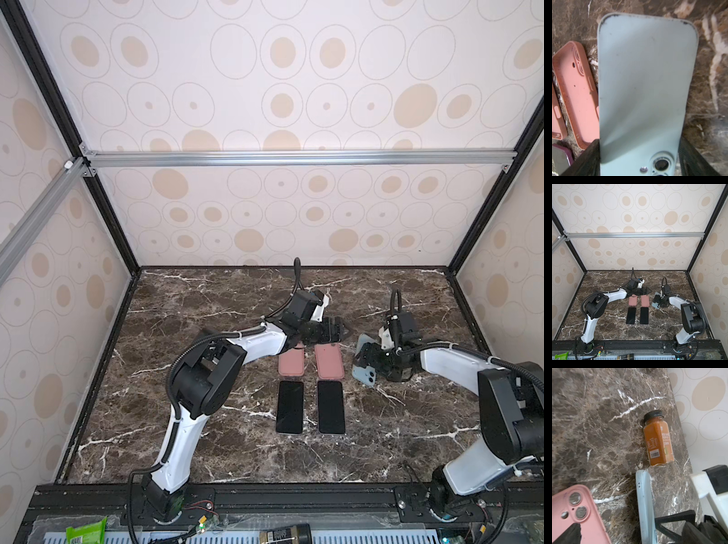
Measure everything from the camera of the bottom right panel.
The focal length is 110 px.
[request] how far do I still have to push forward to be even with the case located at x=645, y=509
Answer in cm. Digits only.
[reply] 5.9
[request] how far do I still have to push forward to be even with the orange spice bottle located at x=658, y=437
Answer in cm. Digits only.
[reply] 16.4
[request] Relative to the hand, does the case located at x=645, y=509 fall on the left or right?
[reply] right
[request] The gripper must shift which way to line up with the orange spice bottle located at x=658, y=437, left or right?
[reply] right
